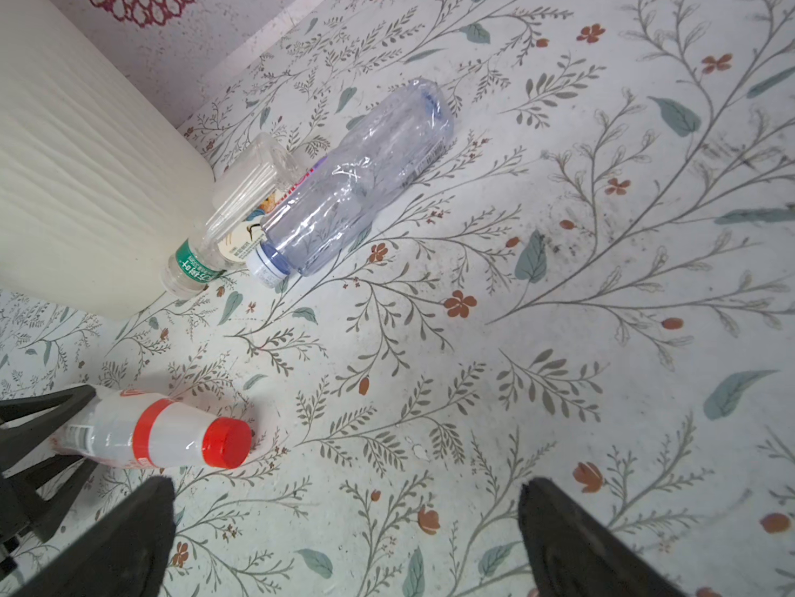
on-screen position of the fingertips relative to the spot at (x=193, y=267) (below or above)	below
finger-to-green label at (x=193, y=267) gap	28cm
